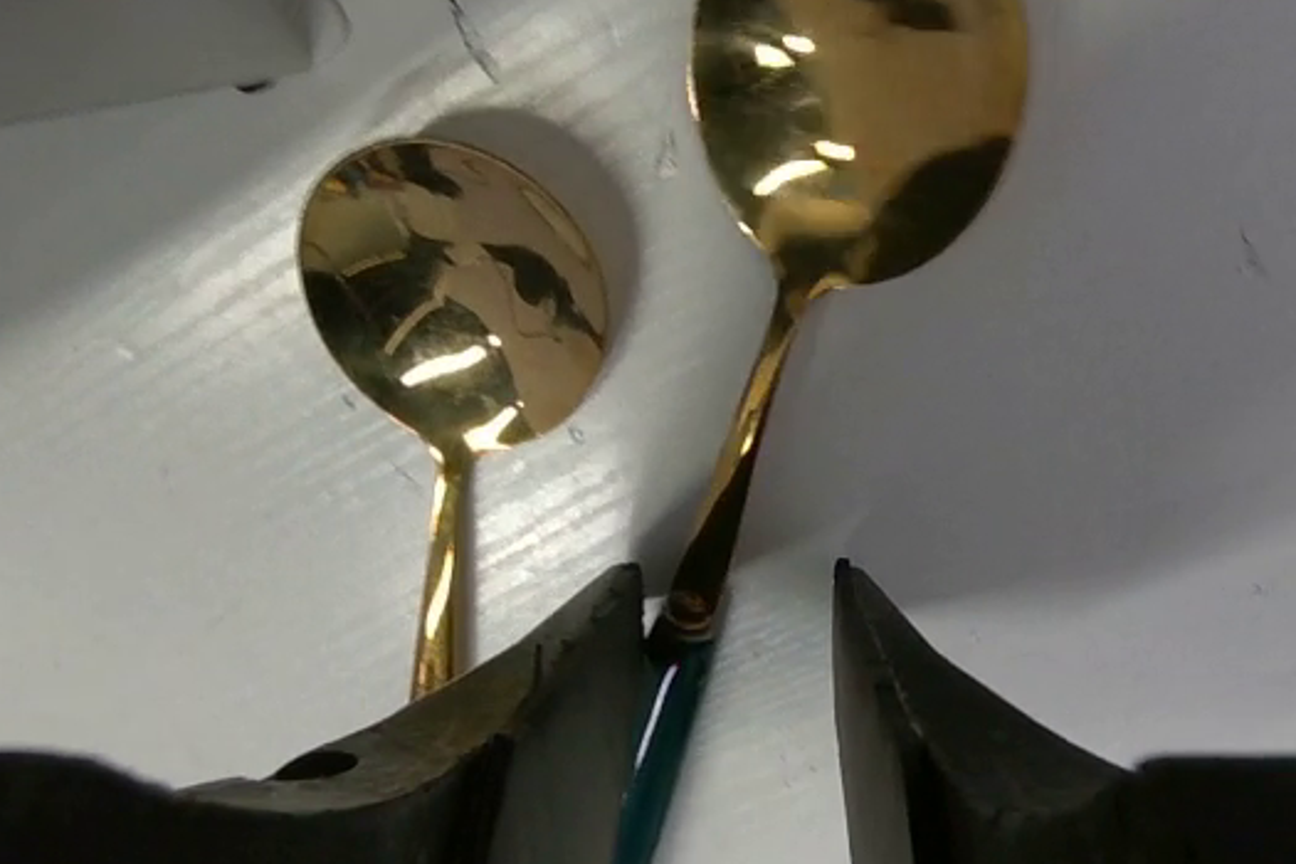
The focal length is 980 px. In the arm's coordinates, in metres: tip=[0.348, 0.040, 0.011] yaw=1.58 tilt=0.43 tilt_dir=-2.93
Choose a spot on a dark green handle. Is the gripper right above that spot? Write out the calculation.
Dark green handle: pixel (682, 662)
Where the gripper would land: (735, 591)
Offset right in the picture ≈ -0.008 m
Offset up in the picture ≈ -0.012 m
Picture right, in the arm's axes = (cos(yaw), sin(yaw)) = (cos(1.58), sin(1.58)) = (-0.009, 1.000)
Picture up, in the arm's axes = (-sin(yaw), cos(yaw)) = (-1.000, -0.009)
Move = offset right · picture right + offset up · picture up = -0.008 · (-0.009, 1.000) + (-0.012) · (-1.000, -0.009) = (0.012, -0.008) m
Target = tip + move = (0.348, 0.040) + (0.012, -0.008) = (0.360, 0.032) m
Length of the move = √(0.012² + (-0.008)²) = 0.014 m
Lined up (within 0.02 m)? 0.014 < 0.02, so yes
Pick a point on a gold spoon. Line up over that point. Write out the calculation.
Gold spoon: pixel (457, 297)
Where the gripper would land: (735, 591)
Offset right in the picture ≈ -0.033 m
Offset up in the picture ≈ 0.048 m
Picture right, in the arm's axes = (cos(yaw), sin(yaw)) = (cos(1.58), sin(1.58)) = (-0.009, 1.000)
Picture up, in the arm's axes = (-sin(yaw), cos(yaw)) = (-1.000, -0.009)
Move = offset right · picture right + offset up · picture up = -0.033 · (-0.009, 1.000) + 0.048 · (-1.000, -0.009) = (-0.048, -0.033) m
Target = tip + move = (0.348, 0.040) + (-0.048, -0.033) = (0.300, 0.007) m
Length of the move = √((-0.048)² + (-0.033)²) = 0.058 m
Lined up before moving (within 0.02 m)? 0.058 ≥ 0.02, so no
